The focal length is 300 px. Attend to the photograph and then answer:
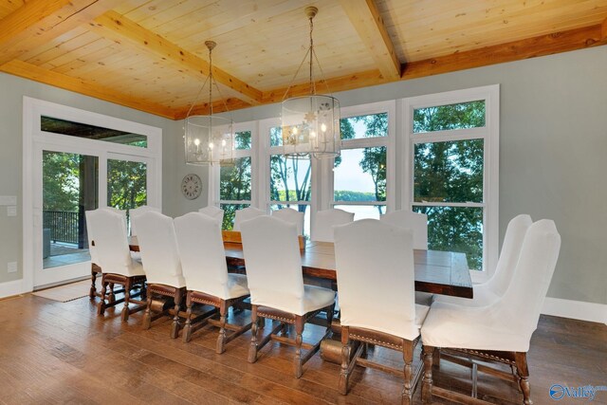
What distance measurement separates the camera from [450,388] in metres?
1.98

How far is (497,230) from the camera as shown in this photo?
3480 millimetres

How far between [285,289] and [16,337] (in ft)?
8.30

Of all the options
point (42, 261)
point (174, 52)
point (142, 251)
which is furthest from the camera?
point (42, 261)

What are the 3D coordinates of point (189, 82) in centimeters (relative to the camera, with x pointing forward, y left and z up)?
(448, 170, 177)

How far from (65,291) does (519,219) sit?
5152 mm

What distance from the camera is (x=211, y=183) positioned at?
558 centimetres

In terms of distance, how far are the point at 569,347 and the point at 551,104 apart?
2.40 metres

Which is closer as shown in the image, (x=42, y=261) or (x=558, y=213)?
(x=558, y=213)

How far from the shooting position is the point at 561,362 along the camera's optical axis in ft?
7.48

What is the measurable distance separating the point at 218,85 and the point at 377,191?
2.84m

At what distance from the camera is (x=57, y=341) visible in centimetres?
259

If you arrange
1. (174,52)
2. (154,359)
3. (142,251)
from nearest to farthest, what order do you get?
(154,359) < (142,251) < (174,52)

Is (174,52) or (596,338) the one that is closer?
(596,338)

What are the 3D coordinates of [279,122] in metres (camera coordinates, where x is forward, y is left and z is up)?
(4.88, 0.39, 1.29)

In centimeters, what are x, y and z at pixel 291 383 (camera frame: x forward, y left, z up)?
(203, 8, -122)

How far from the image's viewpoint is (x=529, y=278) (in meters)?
1.59

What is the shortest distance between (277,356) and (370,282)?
3.76 feet

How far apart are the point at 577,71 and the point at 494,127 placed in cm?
88

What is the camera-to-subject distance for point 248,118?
521 cm

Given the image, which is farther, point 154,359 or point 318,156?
point 318,156

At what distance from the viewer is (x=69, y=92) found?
14.2 ft

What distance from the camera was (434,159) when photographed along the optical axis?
3846 millimetres
